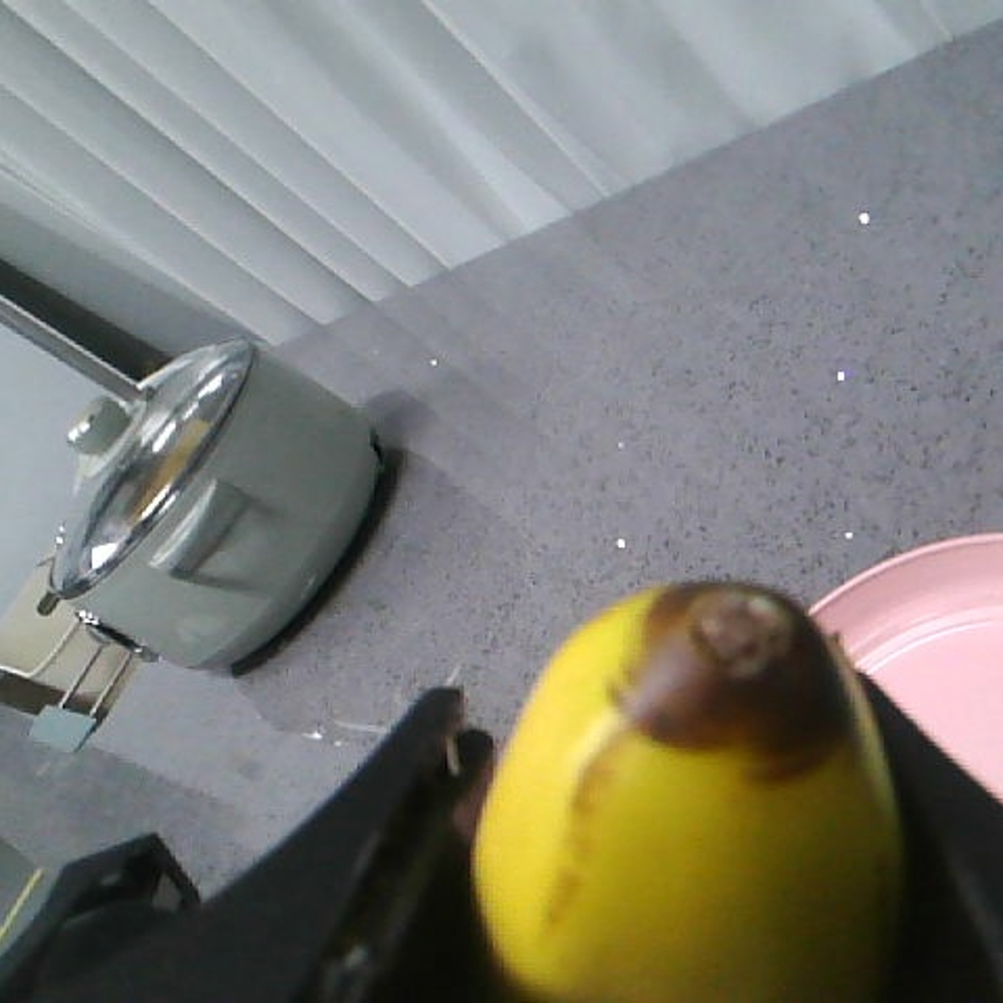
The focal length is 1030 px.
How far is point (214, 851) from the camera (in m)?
0.680
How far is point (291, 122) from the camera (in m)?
0.932
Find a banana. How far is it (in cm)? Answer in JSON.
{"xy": [688, 836], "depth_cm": 7.1}
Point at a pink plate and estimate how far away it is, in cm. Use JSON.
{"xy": [999, 638], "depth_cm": 35.1}
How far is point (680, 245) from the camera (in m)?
0.717
